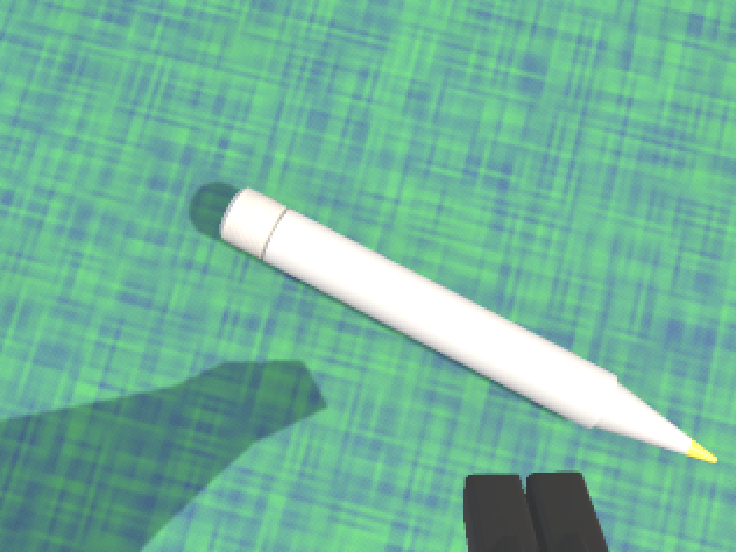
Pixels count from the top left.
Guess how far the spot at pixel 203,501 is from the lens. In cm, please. Roughly 15.8 centimeters.
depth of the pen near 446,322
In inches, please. Roughly 6.1 inches.
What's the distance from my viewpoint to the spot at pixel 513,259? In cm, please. Roughly 17.0 centimeters.
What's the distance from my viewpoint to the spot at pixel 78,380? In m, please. Roughly 0.162 meters.
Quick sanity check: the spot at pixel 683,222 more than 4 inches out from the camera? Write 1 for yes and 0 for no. 1
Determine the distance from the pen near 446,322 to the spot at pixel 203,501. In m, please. Roughly 0.053 meters.
